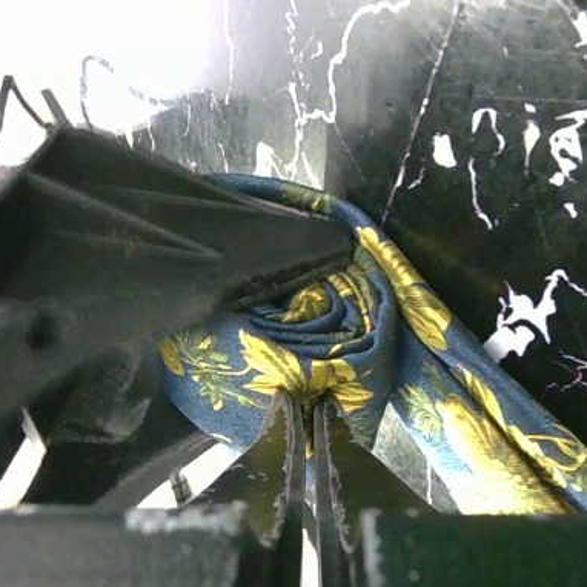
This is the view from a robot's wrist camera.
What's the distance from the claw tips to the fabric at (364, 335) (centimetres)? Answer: 2.3cm
